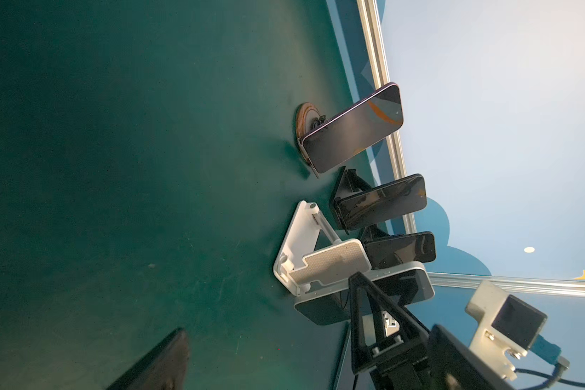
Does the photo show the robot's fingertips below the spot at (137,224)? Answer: Yes.
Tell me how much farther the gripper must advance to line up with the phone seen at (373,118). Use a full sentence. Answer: Depth-wise, along the approach, the phone seen at (373,118) lies in front of the fingers by 10.3 in.
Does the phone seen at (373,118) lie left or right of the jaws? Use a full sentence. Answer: Measured against the claw, the phone seen at (373,118) lies right.
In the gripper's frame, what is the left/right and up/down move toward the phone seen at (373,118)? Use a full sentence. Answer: The alignment correction needed for the phone seen at (373,118) in the gripper frame is 3.4 in to the right and 1.0 in up.
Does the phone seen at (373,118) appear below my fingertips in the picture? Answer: No.
